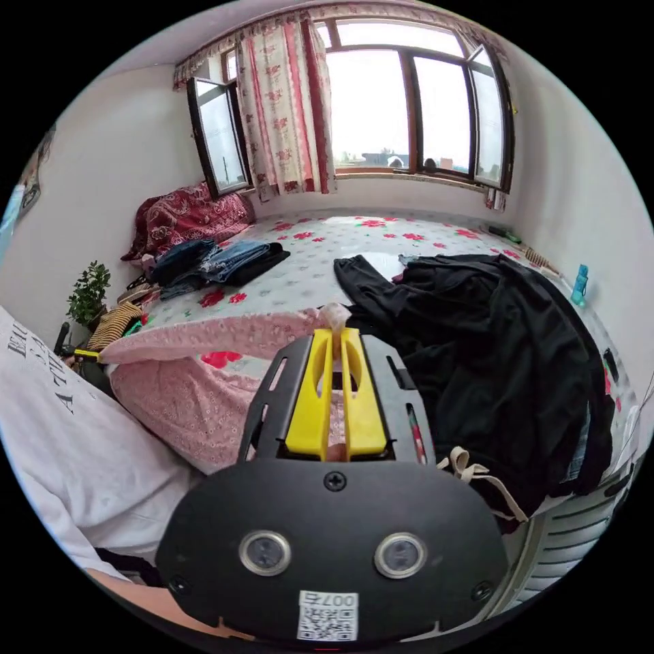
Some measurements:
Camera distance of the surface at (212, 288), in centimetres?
approximately 88.4 cm
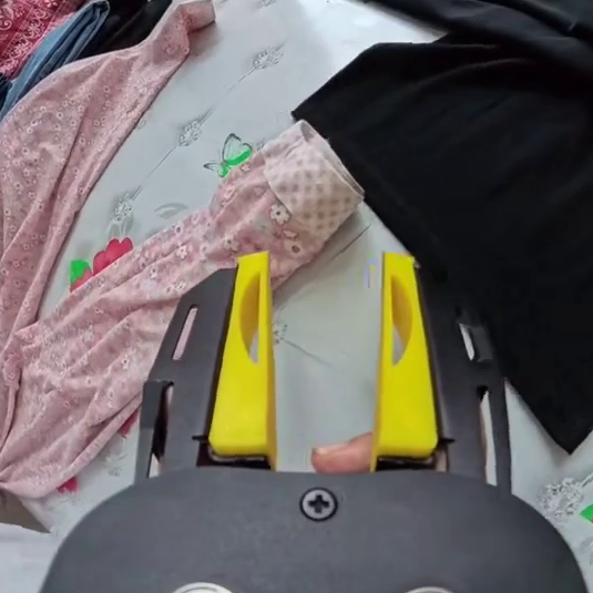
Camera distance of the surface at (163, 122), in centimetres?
approximately 33.1 cm
